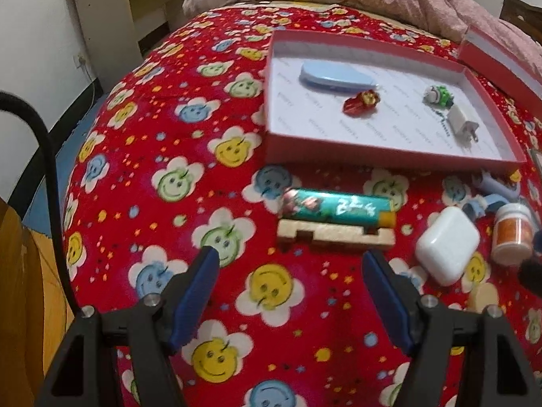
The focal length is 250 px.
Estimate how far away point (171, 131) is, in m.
0.191
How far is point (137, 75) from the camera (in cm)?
26.0
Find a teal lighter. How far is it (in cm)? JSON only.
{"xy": [299, 203], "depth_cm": 15.8}
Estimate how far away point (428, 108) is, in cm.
23.3
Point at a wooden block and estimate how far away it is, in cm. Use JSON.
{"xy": [353, 237], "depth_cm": 14.7}
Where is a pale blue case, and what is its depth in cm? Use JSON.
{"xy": [335, 76], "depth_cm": 22.3}
